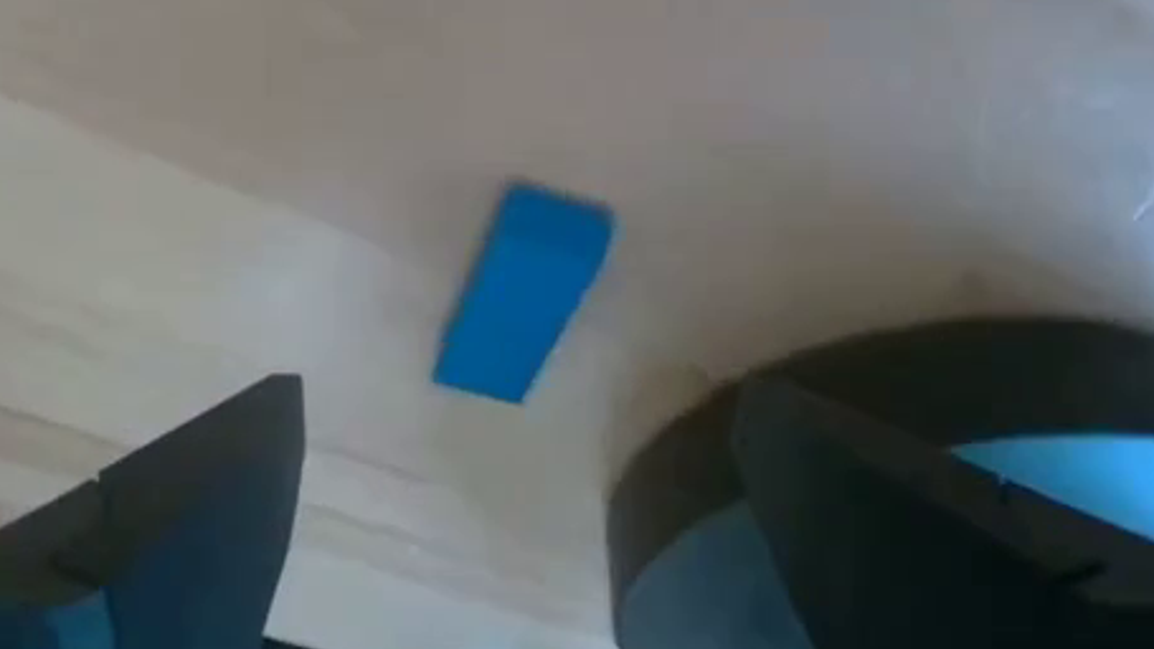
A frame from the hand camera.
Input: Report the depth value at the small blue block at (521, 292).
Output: 15.6 centimeters
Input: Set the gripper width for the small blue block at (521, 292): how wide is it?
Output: 2.2 centimeters
